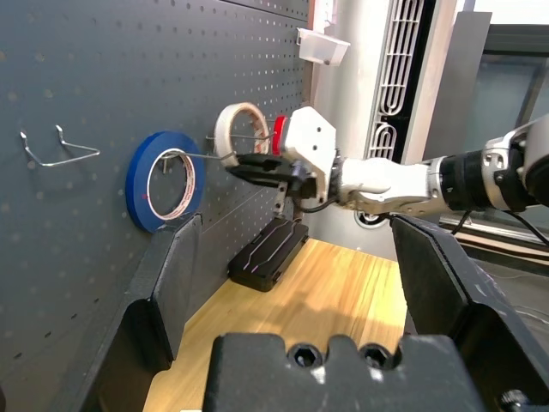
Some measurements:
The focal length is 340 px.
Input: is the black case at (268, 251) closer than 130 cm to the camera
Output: yes
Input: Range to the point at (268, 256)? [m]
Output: It's about 0.599 m away.
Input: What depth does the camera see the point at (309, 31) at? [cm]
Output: Roughly 63.0 cm from the viewpoint.
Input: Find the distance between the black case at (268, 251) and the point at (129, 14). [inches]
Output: Best guess: 16.5 in.
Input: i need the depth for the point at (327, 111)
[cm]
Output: Around 88.9 cm.
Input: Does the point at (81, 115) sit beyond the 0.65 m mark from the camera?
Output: no
